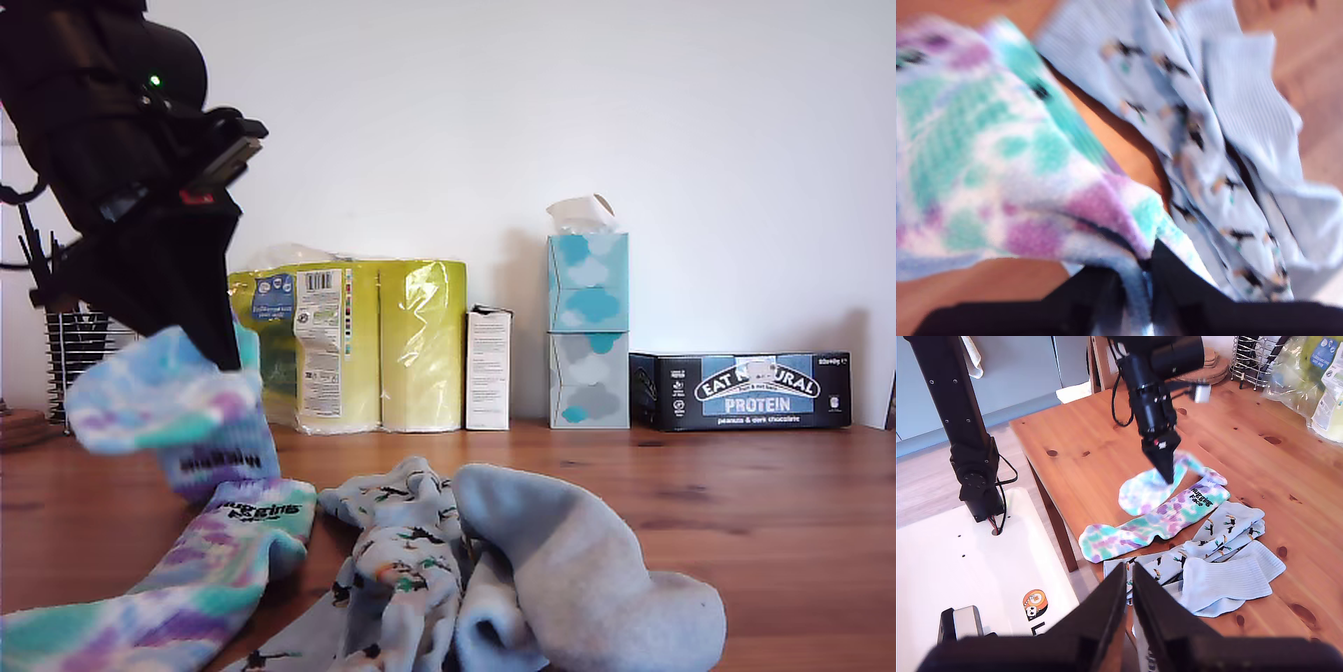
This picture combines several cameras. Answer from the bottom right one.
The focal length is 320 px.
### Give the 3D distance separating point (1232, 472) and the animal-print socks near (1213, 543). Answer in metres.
Around 0.224 metres.

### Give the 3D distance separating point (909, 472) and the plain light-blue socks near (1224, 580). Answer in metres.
Around 2.010 metres.

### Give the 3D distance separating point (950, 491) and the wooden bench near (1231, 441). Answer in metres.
Around 1.562 metres.

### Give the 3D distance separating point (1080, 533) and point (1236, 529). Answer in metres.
Around 0.278 metres.

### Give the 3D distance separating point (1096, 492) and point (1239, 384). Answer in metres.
Around 0.575 metres.

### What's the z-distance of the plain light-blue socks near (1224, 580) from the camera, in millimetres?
Around 490 millimetres.

